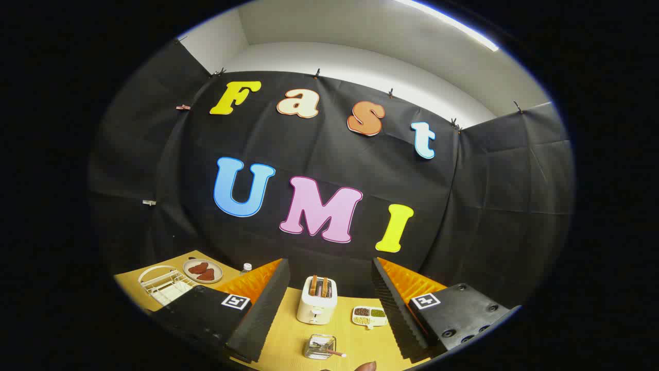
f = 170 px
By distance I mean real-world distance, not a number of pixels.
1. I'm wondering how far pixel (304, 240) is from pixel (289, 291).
around 29.6 centimetres
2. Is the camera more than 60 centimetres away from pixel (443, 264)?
yes
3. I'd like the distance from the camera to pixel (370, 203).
around 81.3 centimetres
